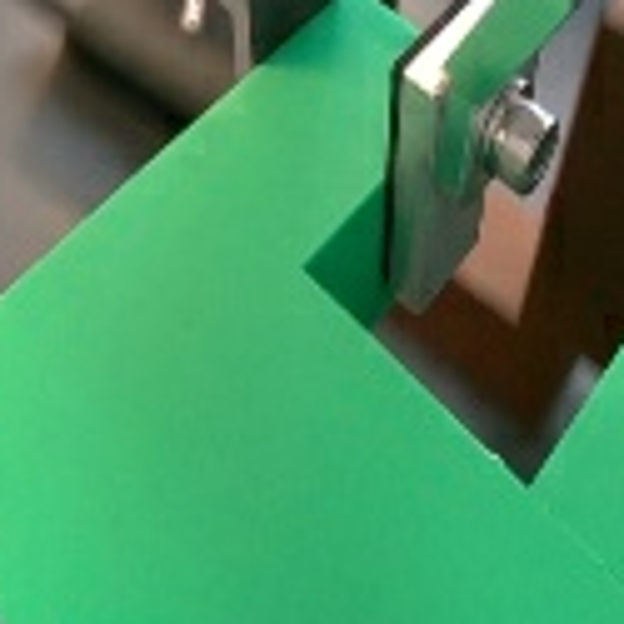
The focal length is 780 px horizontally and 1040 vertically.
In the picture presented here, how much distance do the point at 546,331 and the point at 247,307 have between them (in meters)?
0.11

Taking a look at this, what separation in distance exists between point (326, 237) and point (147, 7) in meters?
0.23

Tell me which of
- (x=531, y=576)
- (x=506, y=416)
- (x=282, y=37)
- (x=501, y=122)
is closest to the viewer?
(x=531, y=576)

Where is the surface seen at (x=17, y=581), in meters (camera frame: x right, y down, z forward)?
(-0.038, 0.026, 0.100)

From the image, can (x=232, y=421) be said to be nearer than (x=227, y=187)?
Yes

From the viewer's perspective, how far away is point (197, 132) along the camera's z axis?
13.6 cm

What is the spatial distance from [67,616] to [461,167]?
0.247 feet

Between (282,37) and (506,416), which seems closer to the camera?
(282,37)

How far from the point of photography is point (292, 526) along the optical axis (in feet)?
0.34

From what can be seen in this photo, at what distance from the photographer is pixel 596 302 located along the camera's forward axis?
192mm

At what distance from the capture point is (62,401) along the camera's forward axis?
4.40 inches

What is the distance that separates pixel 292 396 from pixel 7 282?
170 millimetres

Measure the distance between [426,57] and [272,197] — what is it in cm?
3.0

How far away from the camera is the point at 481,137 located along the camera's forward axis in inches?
4.70

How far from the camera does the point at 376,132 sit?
13.7 cm

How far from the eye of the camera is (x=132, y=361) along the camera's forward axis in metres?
0.12

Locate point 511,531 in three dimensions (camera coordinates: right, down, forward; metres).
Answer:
(0.026, 0.022, 0.101)

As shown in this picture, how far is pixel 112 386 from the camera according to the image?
113 mm

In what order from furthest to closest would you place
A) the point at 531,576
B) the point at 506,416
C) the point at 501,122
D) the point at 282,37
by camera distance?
the point at 506,416 > the point at 282,37 > the point at 501,122 > the point at 531,576

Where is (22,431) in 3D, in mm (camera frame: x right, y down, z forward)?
(-41, 13, 110)

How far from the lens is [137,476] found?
0.349ft

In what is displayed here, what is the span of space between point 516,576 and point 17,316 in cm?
7.8
